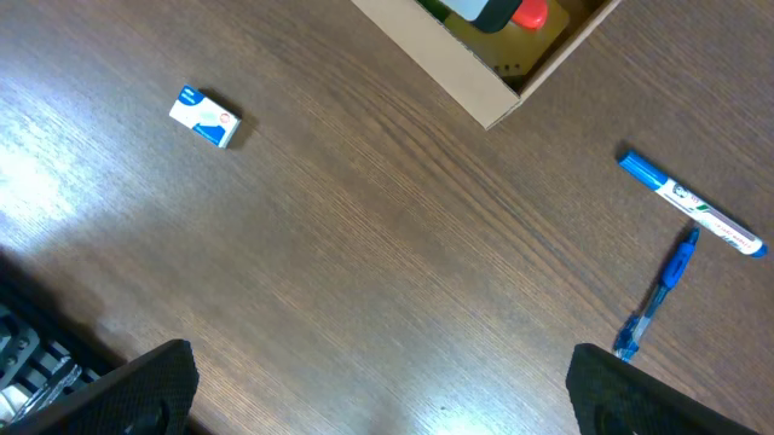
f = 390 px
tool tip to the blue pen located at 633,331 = 329 mm
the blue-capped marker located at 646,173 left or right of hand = Right
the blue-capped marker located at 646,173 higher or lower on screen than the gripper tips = Higher
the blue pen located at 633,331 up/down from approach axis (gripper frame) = Down by 158 mm
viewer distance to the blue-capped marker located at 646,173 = 319 mm
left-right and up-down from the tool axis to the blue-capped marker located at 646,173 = Right by 214 mm; down by 29 mm
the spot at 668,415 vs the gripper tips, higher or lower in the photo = Lower
